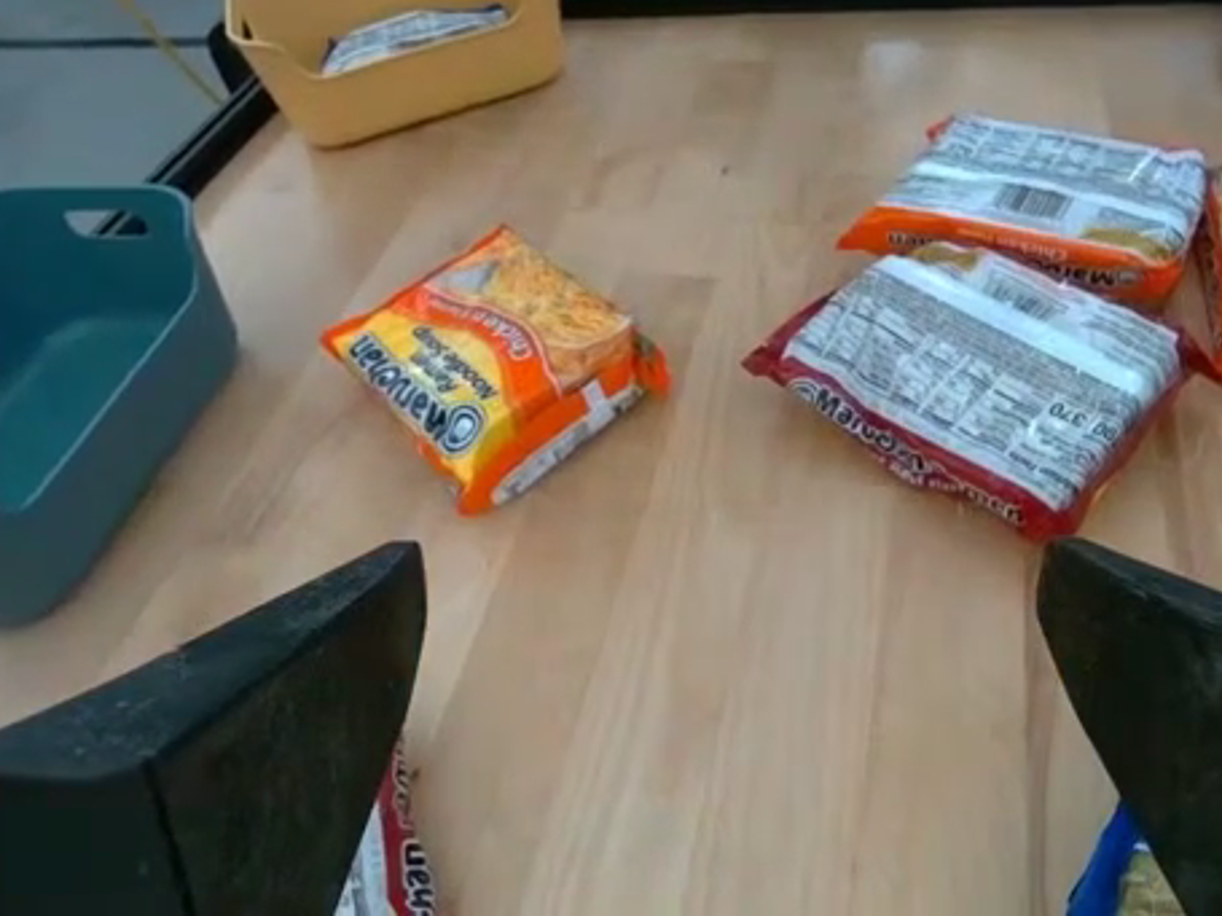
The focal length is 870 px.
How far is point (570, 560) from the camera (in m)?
0.326
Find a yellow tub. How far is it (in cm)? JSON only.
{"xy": [396, 36], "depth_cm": 57.4}
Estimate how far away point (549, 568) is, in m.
0.326
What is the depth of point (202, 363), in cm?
39.8
